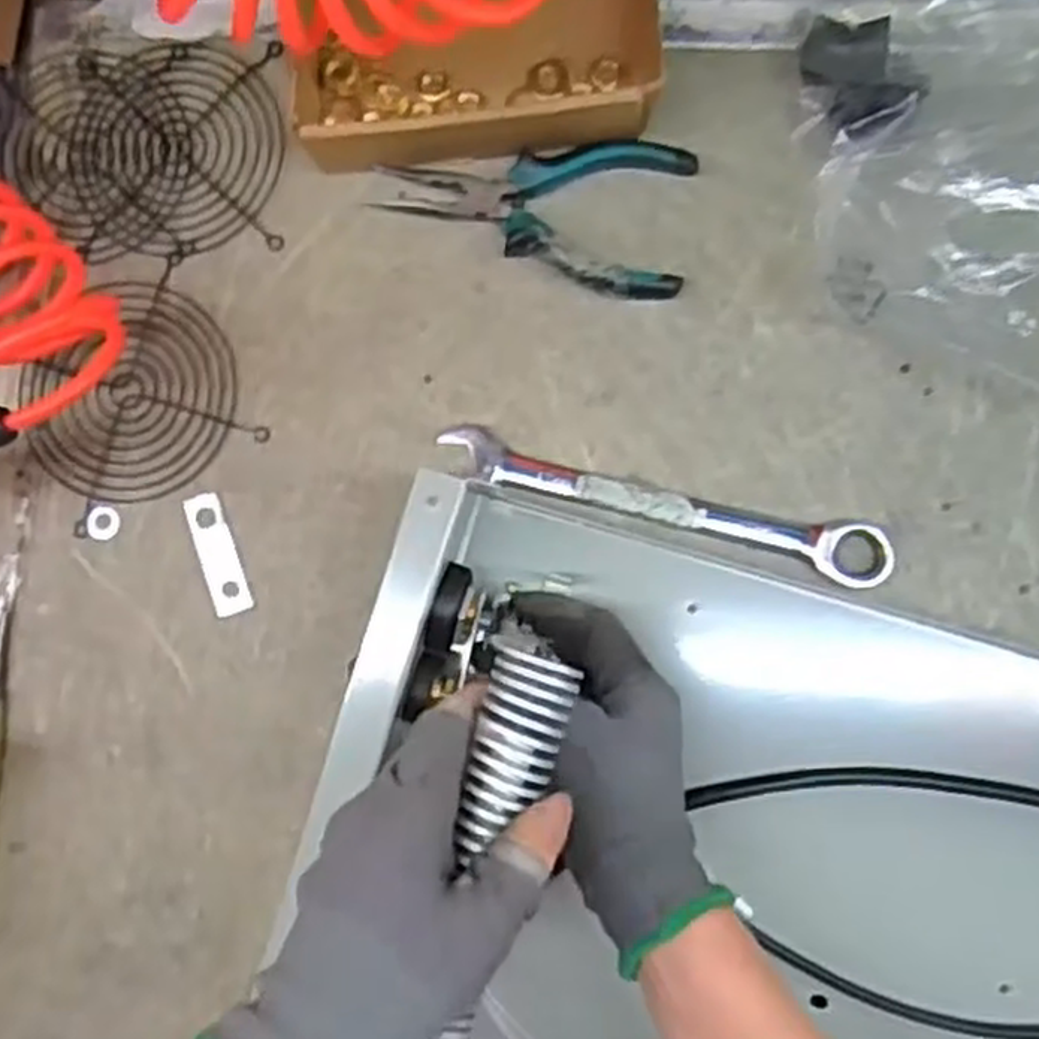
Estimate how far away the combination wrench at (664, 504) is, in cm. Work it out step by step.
Opposite edges: (437, 443), (894, 559)
Actual size across the line of sight ≈ 22.8 cm
Apparent size = √((894 - 437)² + (559 - 443)²) = 471 px
Focal length ≈ 1090 px
Depth = focal length × actual size / apparent size = 1090 × 22.8 / 471 = 52.8 cm
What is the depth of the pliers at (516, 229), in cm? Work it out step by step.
Opposite edges: (369, 205), (698, 161)
Actual size across the line of sight ≈ 16.5 cm
Apparent size = √((698 - 369)² + (205 - 161)²) = 332 px
Depth = focal length × actual size / apparent size = 1090 × 16.5 / 332 = 54.2 cm
